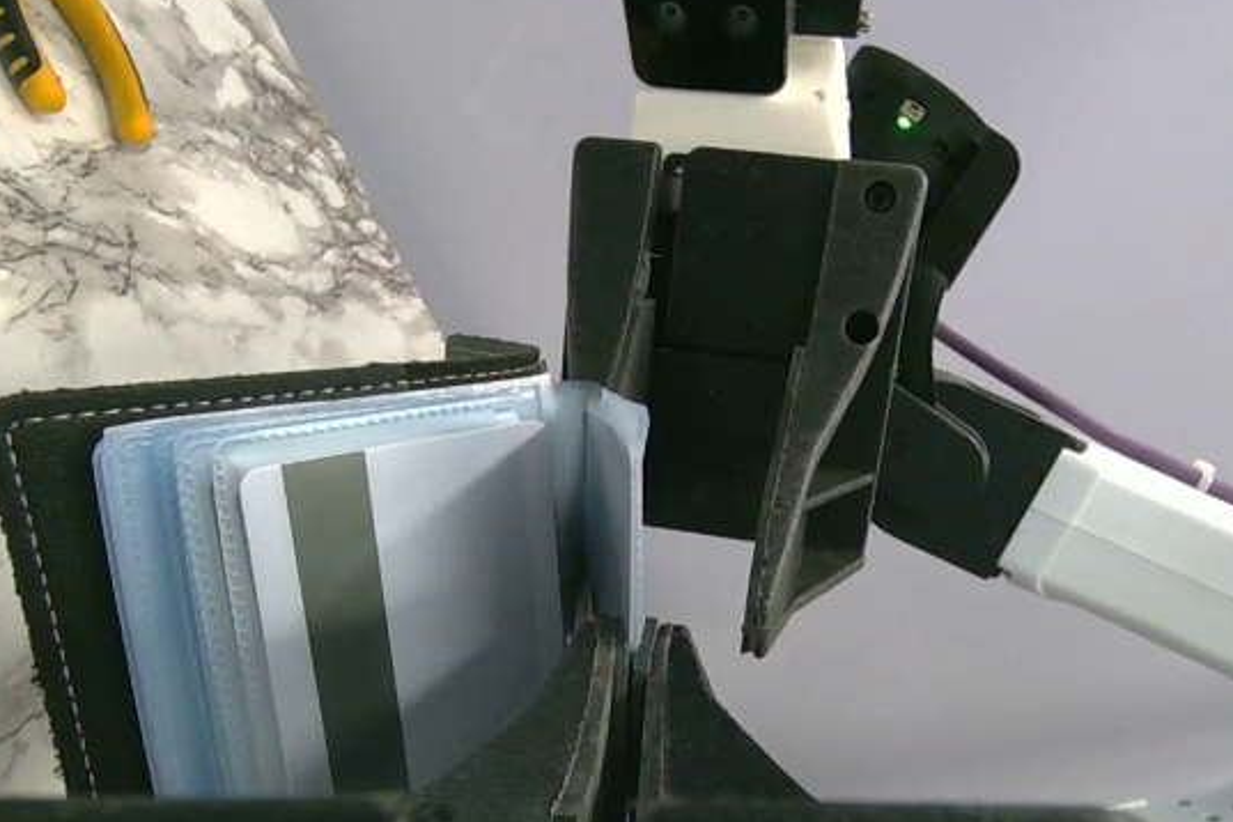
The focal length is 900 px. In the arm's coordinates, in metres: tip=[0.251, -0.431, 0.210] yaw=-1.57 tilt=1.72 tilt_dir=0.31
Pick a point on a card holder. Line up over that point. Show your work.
Card holder: at (37, 437)
Where the gripper would land: (503, 698)
Error right in the image ≈ -0.073 m
Error up in the image ≈ -0.008 m (as if seen from straight overhead; perspective puts the point's pixel above the landing spot)
Image right, in the arm's axes = (cos(yaw), sin(yaw)) = (cos(-1.57), sin(-1.57)) = (0.001, -1.000)
Image up, in the arm's axes = (-sin(yaw), cos(yaw)) = (1.000, 0.001)
Move = error right × image right + error up × image up = -0.073 × (0.001, -1.000) + (-0.008) × (1.000, 0.001) = (-0.008, 0.073) m
Target = tip + move = (0.251, -0.431) + (-0.008, 0.073) = (0.243, -0.358) m
Distance to move = √((-0.008)² + 0.073²) = 0.073 m
Lined up before moving (within 0.02 m)? 0.073 ≥ 0.02, so no
